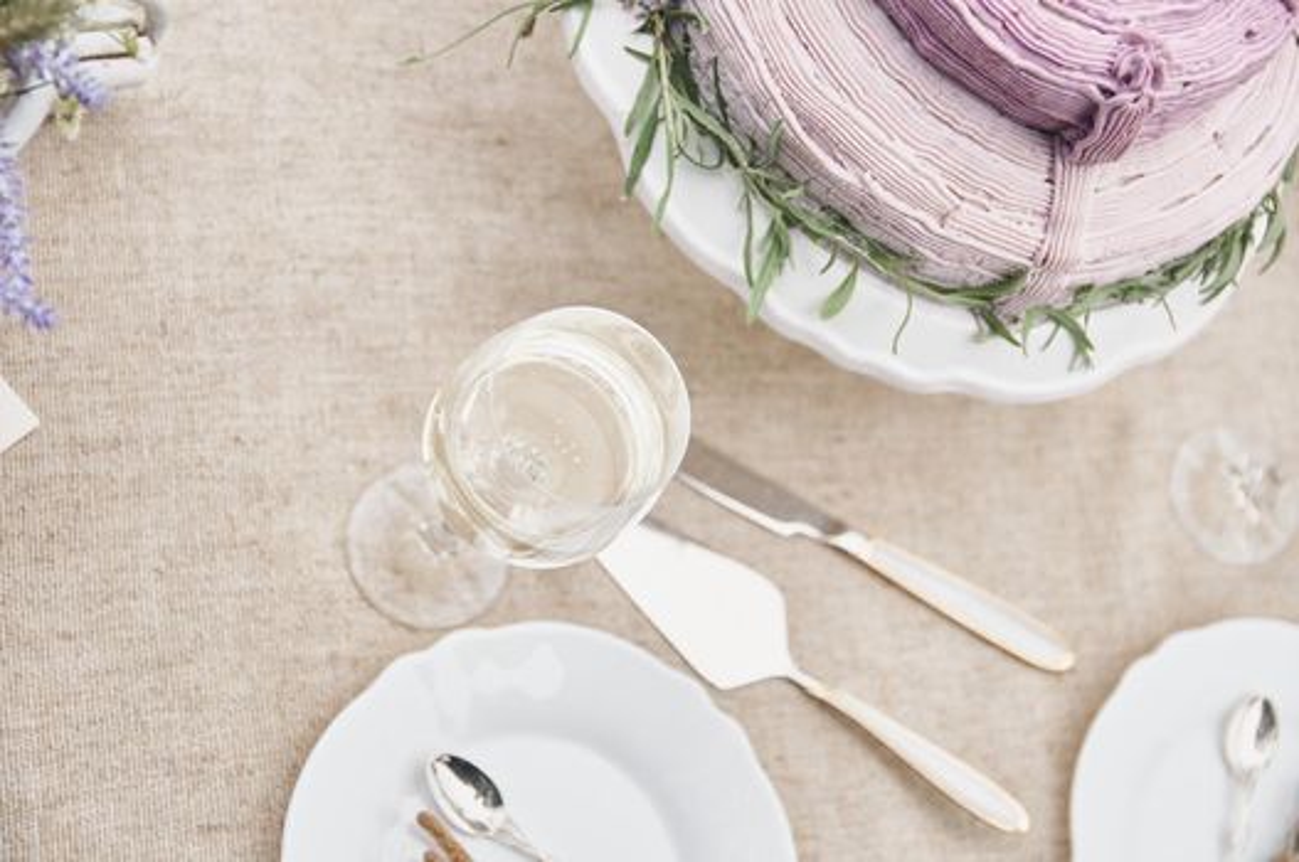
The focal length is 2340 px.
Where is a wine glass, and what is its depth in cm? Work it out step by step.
Pixel: (523, 466)
Opposite edges: (368, 599), (661, 346)
Span in pixels = sqrt((661 - 368)^2 + (599 - 346)^2) = 387 px
Physical span ≈ 15.4 cm
Depth = focal length * physical span / span in pixels = 2340 * 15.4 / 387 = 93.1 cm
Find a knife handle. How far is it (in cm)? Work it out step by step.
Pixel: (962, 602)
Opposite edges: (836, 535), (1073, 663)
Span in pixels = sqrt((1073 - 836)^2 + (663 - 535)^2) = 269 px
Physical span ≈ 12.1 cm
Depth = focal length * physical span / span in pixels = 2340 * 12.1 / 269 = 105.3 cm
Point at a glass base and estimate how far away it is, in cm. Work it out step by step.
Pixel: (417, 557)
Opposite edges: (363, 493), (469, 619)
Span in pixels = sqrt((469 - 363)^2 + (619 - 493)^2) = 165 px
Physical span ≈ 7.0 cm
Depth = focal length * physical span / span in pixels = 2340 * 7.0 / 165 = 99.3 cm
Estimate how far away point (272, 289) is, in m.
0.993
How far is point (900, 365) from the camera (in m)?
0.956
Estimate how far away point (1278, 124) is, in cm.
94.5
